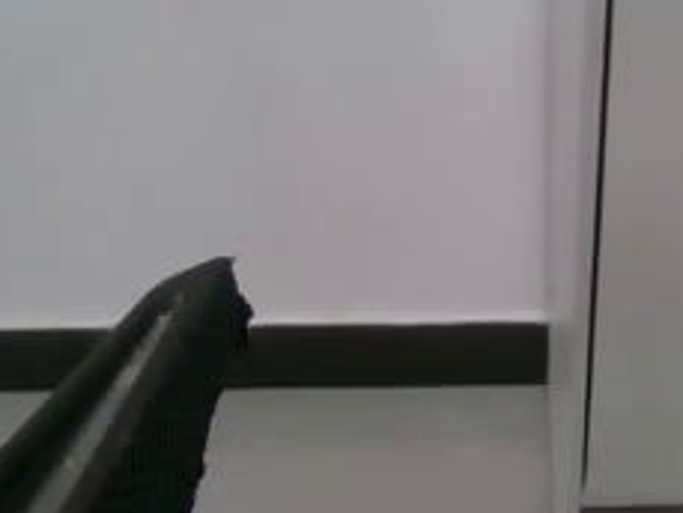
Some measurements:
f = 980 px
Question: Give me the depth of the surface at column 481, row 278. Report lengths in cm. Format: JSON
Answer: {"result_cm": 71.9}

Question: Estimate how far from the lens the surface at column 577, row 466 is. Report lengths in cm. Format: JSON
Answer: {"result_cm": 50.6}

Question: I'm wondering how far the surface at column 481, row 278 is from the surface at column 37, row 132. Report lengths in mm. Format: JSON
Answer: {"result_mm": 316}

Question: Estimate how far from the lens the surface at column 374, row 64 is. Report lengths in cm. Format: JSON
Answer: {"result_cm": 63.8}

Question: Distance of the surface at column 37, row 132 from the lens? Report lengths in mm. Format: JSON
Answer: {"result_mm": 698}

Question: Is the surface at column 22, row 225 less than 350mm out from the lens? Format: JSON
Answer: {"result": false}

